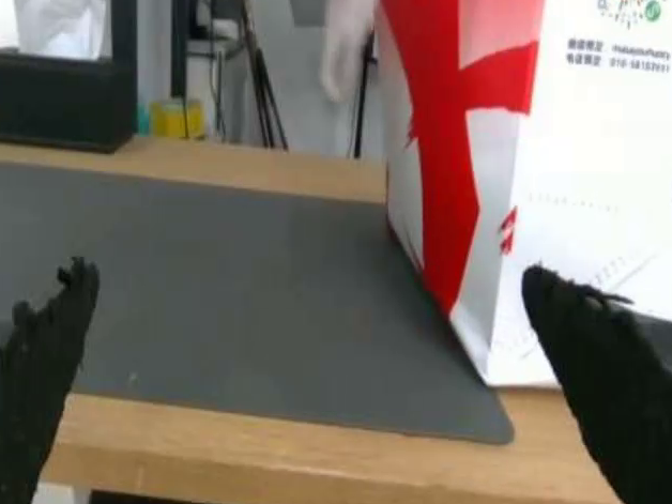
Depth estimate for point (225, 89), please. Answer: 230.1 centimeters.
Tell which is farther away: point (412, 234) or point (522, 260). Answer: Point (412, 234).
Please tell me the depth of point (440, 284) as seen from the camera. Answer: 38.2 centimeters.
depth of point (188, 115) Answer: 111.7 centimeters.
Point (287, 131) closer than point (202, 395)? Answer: No.
